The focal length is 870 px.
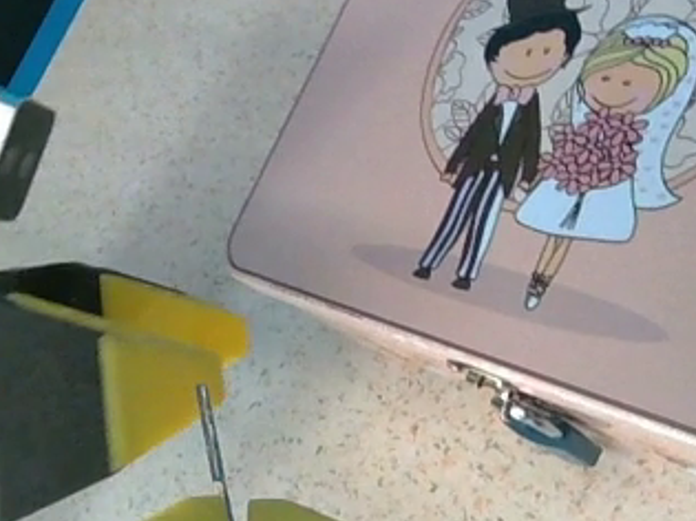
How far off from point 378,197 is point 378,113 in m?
0.04

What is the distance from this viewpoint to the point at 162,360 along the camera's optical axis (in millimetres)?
223

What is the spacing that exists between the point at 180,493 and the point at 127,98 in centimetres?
30.9

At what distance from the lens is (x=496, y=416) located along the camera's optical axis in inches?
13.11

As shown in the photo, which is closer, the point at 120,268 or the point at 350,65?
the point at 350,65

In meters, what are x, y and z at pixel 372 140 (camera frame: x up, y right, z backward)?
(0.042, 0.008, -0.306)

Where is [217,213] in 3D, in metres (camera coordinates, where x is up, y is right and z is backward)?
(0.027, -0.074, -0.485)

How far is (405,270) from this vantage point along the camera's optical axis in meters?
0.27

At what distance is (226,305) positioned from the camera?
44.8 centimetres

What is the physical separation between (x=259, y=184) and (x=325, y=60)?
56 mm

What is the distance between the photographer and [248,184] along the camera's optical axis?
0.48m

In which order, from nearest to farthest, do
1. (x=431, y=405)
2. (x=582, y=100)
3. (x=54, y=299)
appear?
(x=582, y=100) → (x=54, y=299) → (x=431, y=405)

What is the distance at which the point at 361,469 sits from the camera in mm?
358

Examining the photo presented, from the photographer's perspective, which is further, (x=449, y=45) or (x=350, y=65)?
(x=350, y=65)

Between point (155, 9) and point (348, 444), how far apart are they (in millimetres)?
405

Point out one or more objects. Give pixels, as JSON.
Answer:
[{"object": "thin silvery metal key", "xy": [215, 449]}]

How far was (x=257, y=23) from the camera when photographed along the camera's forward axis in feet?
1.77

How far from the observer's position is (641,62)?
25.3cm
